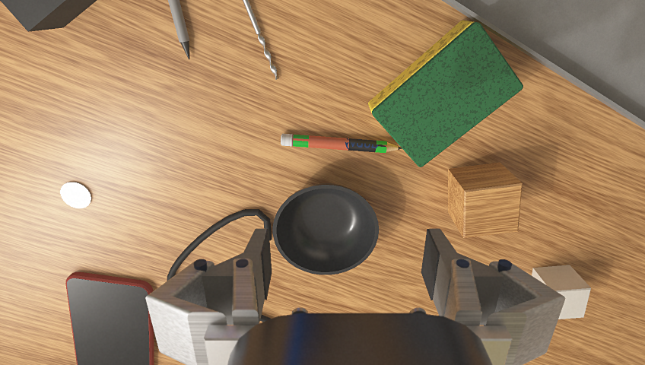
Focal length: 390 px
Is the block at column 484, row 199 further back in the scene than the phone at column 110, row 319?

No

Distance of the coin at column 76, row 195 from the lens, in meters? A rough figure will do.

0.32 m, roughly.

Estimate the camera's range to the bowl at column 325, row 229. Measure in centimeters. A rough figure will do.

Roughly 33 cm.

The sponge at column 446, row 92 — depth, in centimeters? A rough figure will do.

Approximately 25 cm.

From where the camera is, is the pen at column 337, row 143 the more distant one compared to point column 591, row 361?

No

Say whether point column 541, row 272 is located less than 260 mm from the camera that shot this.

No

